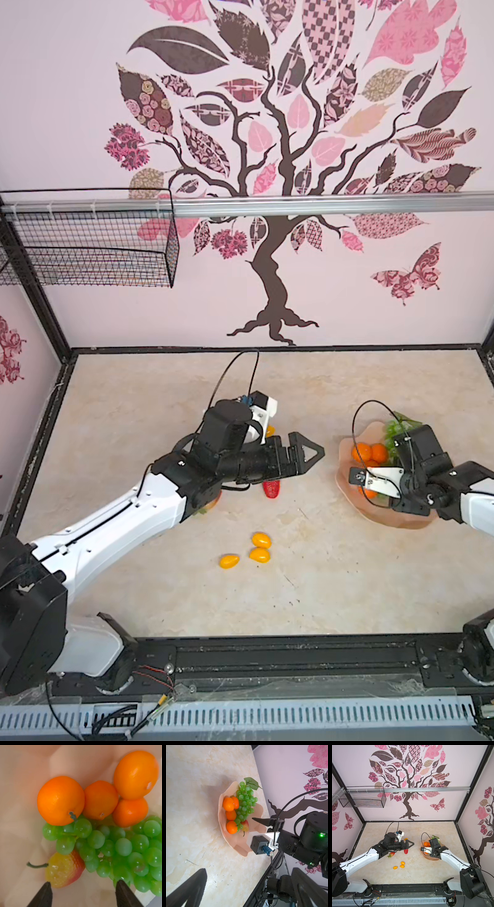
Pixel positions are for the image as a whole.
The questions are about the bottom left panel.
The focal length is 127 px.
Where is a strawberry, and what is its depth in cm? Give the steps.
Location: (62, 872)
Edge pixels: (52, 855), (64, 886)
Apparent size = √((64 − 52)² + (886 − 855)²) = 33 px
True size ≈ 3.5 cm
Distance = focal length × true size ÷ apparent size = 127 × 3.5 ÷ 33 = 13.5 cm
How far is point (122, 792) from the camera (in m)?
0.124
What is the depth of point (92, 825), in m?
0.147
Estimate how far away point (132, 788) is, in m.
0.118
